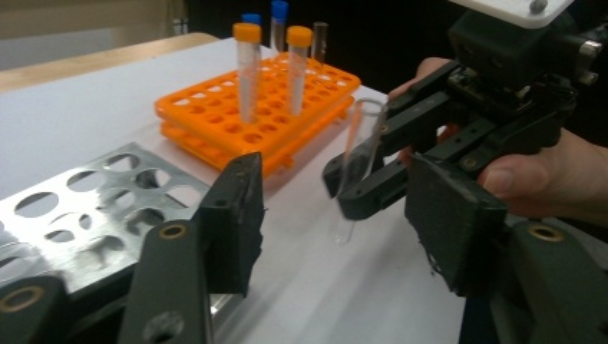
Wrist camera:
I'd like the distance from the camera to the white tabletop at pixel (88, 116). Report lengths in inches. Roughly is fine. 13 inches
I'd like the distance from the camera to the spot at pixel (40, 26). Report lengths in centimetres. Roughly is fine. 129 centimetres
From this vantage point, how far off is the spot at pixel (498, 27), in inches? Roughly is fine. 6 inches
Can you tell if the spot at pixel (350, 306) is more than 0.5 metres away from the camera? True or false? False
